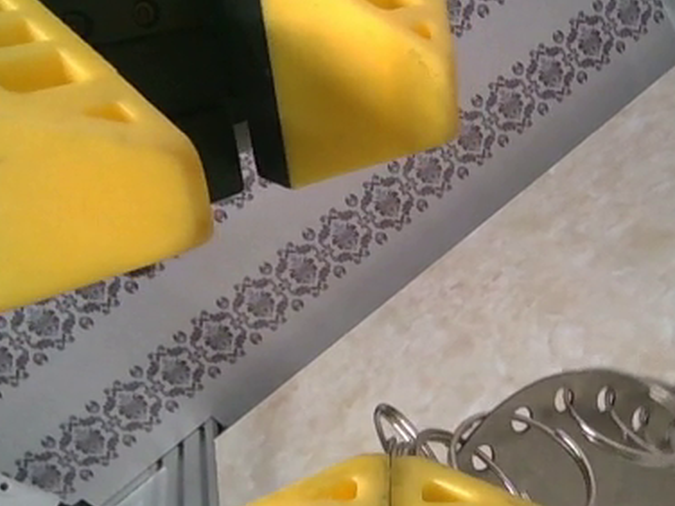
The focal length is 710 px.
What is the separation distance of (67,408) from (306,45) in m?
0.721

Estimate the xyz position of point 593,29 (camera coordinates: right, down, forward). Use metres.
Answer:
(0.294, -0.257, 0.781)

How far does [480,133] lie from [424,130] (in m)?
0.687

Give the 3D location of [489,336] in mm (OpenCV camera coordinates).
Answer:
(129, 71, 596)

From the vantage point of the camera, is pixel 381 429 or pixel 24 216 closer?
pixel 24 216

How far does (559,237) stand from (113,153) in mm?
598

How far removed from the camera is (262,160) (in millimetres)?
183

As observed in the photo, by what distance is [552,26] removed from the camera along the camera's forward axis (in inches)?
30.35

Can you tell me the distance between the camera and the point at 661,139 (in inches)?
25.93

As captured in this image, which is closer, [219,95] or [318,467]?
[219,95]

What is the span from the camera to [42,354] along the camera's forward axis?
759mm

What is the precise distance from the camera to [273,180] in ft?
0.595

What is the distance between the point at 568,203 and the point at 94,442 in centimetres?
56.4

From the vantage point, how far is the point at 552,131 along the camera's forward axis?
806 millimetres

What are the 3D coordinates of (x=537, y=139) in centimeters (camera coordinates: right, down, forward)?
(23.4, -13.3, 80.4)

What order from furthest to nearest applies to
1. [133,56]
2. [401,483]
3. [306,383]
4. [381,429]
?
[306,383]
[381,429]
[133,56]
[401,483]

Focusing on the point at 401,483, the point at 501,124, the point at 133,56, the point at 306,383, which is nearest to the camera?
the point at 401,483

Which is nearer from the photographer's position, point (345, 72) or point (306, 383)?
point (345, 72)

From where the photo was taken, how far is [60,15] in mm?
149

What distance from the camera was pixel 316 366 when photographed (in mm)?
753

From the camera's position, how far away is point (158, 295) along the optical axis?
765 millimetres

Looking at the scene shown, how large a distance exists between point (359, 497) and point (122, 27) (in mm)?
121

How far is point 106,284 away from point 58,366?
0.103m
